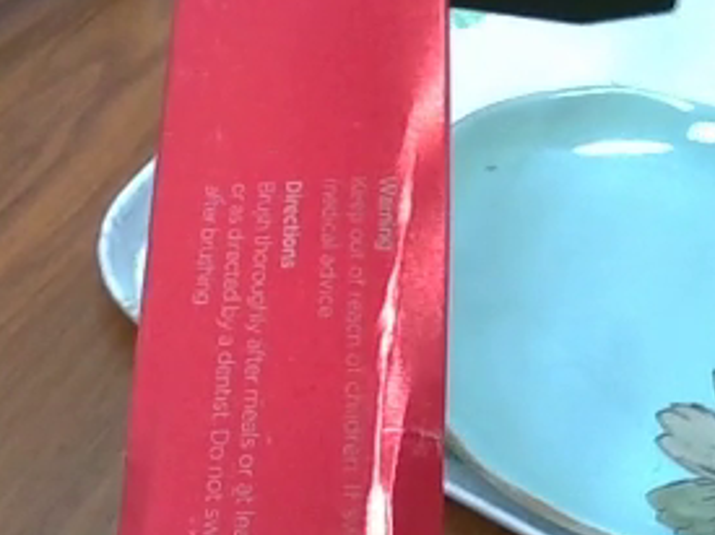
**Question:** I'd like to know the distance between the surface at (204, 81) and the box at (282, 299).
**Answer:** 3.6 cm

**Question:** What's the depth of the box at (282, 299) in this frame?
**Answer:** 12.4 cm

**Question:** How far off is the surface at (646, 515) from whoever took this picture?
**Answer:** 30.1 cm

